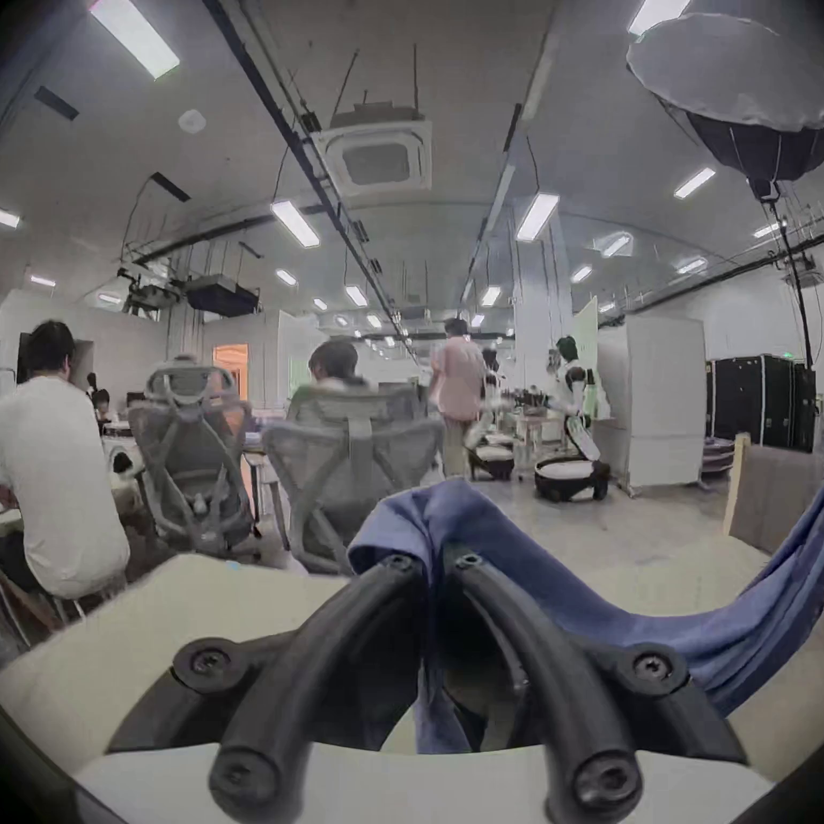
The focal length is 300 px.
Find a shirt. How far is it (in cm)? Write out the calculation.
Pixel: (458, 365)
Edge pixels: (459, 336), (459, 420)
Span in the image = 420 − 336 = 84 px
Actual span ≈ 75.5 cm
Depth = focal length × actual span ÷ span in the image = 300 × 75.5 ÷ 84 = 269.6 cm
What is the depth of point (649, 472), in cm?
247.9
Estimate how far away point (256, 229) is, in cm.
486.8
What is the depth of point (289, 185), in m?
3.300
